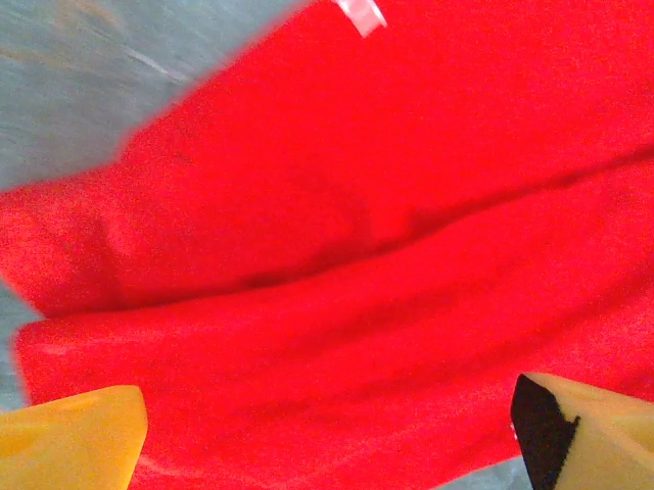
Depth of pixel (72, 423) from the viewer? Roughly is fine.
7 cm.
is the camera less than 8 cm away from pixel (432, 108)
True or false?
False.
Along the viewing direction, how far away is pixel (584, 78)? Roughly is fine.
14 cm.
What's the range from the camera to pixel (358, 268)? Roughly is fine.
15 cm.
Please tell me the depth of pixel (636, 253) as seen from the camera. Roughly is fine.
16 cm.
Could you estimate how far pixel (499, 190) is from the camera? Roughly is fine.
14 cm.
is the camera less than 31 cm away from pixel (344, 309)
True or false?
True.
